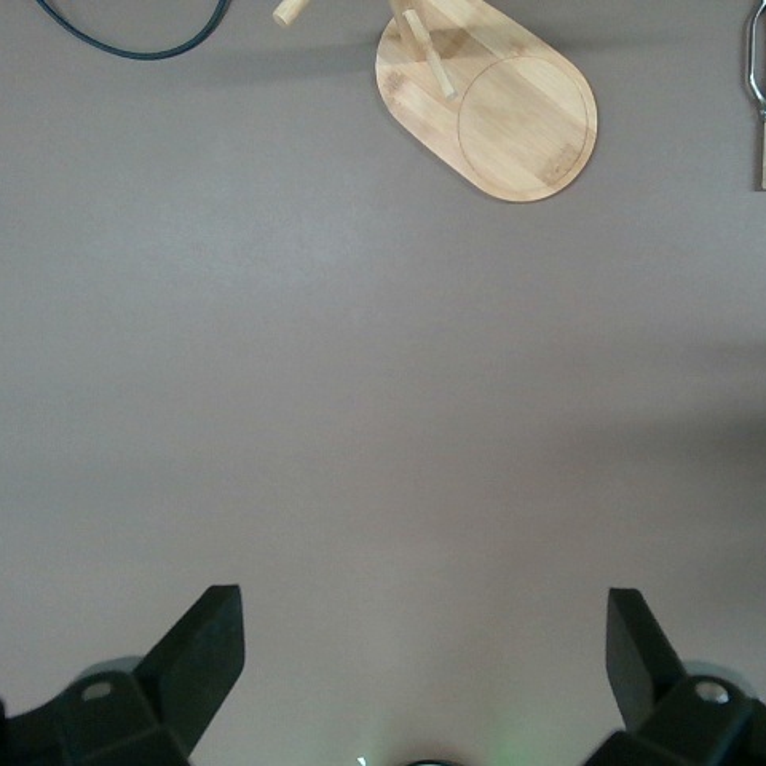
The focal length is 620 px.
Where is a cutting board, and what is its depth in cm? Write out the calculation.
Pixel: (516, 131)
Edges: (440, 157), (532, 34)
Span in pixels = √((532 − 440)² + (157 − 34)²) = 154 px
Real span ≈ 13.5 cm
Depth = focal length × real span / span in pixels = 620 × 13.5 / 154 = 54.4 cm
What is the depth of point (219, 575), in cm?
66.1
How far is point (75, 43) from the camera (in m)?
0.572
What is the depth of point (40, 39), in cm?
57.2
